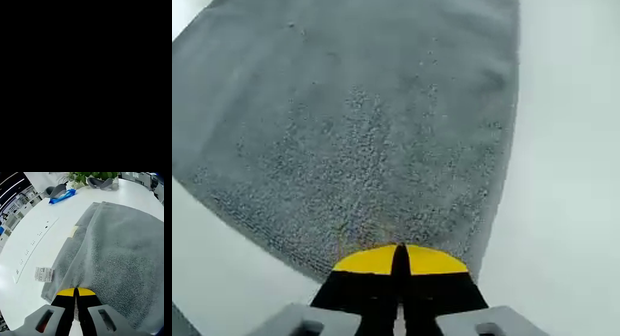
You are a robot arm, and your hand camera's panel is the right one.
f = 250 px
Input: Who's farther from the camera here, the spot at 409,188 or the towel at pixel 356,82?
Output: towel at pixel 356,82
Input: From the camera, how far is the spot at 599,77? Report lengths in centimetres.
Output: 16.3
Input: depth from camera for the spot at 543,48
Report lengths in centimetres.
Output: 17.1
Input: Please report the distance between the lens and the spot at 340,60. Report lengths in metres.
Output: 0.163
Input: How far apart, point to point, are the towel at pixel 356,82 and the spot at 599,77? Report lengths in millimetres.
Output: 211
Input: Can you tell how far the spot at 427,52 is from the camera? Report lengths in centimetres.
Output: 16.4
